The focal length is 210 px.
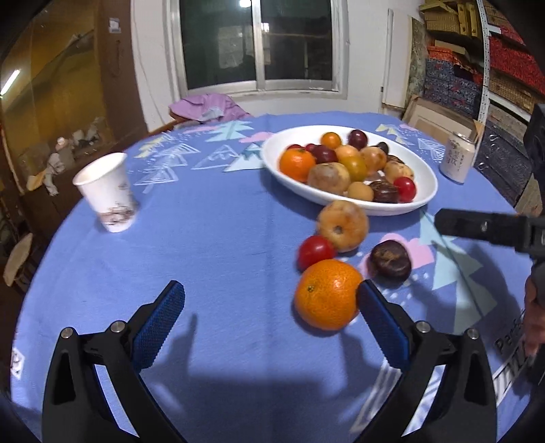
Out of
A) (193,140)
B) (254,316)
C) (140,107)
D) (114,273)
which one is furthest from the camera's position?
(140,107)

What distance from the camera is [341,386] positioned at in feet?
0.327

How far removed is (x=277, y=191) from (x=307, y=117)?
362 mm

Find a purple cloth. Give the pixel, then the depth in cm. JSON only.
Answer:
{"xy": [207, 106], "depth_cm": 92.1}

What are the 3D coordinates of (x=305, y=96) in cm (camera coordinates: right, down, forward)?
(23.9, -85.0, 119.4)

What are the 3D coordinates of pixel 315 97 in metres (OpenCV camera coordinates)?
(0.312, -0.849, 1.199)

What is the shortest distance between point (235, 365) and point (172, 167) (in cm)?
33.5

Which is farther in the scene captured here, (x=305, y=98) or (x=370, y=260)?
(x=305, y=98)

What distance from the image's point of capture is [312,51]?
3.486 ft

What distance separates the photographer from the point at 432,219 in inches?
8.20

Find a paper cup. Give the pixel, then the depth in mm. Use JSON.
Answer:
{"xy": [109, 194], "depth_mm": 185}

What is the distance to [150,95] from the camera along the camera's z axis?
101.2 cm

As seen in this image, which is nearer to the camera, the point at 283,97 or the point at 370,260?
the point at 370,260

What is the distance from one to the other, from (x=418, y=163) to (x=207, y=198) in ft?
1.064

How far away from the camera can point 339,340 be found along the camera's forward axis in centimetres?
12.5

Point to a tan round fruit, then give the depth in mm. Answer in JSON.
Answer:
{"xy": [342, 225], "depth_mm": 164}

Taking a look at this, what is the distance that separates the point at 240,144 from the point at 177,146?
151 millimetres

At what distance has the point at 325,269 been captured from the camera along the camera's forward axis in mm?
122

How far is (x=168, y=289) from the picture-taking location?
9.7 centimetres

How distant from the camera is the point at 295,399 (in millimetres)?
96

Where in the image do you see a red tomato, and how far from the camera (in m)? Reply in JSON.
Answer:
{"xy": [315, 251], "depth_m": 0.155}
